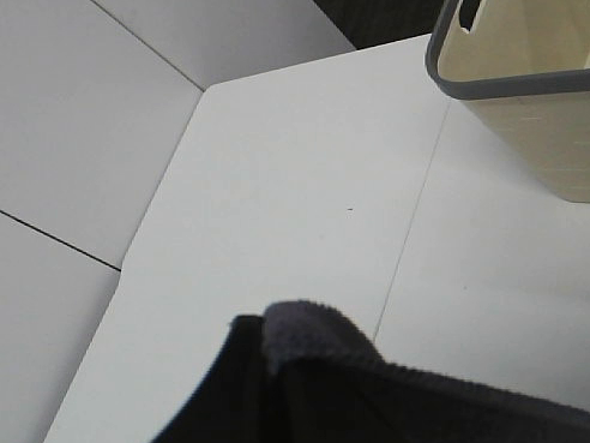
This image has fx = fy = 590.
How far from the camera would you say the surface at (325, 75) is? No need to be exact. ~94cm
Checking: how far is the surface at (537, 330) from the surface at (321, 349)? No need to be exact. ~50cm
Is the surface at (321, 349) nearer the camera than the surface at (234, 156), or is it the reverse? the surface at (321, 349)
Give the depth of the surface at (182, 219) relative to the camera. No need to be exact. ~103cm
